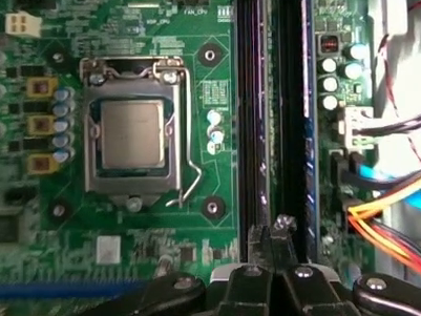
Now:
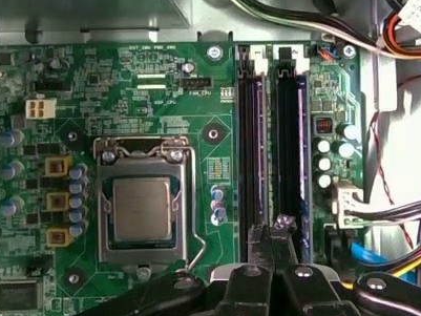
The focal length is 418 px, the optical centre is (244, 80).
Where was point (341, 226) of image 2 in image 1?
[349, 147]
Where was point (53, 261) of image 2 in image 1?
[36, 192]
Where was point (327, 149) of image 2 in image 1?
[332, 69]
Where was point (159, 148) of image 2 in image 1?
[151, 69]
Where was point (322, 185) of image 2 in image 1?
[328, 107]
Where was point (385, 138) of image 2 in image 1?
[394, 68]
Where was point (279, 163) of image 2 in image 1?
[281, 85]
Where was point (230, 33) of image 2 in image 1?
out of view
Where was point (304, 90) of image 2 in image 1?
out of view
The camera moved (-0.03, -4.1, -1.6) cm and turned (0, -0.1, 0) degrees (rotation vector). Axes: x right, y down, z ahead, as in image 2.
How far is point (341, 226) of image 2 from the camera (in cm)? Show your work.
Same point in image 1: (349, 147)
Lens distortion: small
Without the rotation = (349, 147) rotated by (0, 0.1, 0) degrees = (350, 147)
Parallax in y = 147 - 226 = -79 px
Pixels from centre = 147 - 80 = 67 px
Depth = (focal length * move down - pixels from centre * move ahead) / parallax = (418 * (-4.1) - 67 * (-1.6)) / (-79) = (-1713.8 - (-107.2)) / (-79) = -1606.6 / (-79) = 20.3 cm
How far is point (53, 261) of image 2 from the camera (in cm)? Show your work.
Same point in image 1: (36, 192)
Lens distortion: small
Without the rotation = (36, 192) rotated by (0, 0.1, 0) degrees = (37, 192)
Parallax in y = 192 - 261 = -69 px
Pixels from centre = 192 - 80 = 112 px
Depth = (focal length * move down - pixels from centre * move ahead) / parallax = (418 * (-4.1) - 112 * (-1.6)) / (-69) = (-1713.8 - (-179.2)) / (-69) = -1534.6 / (-69) = 22.2 cm
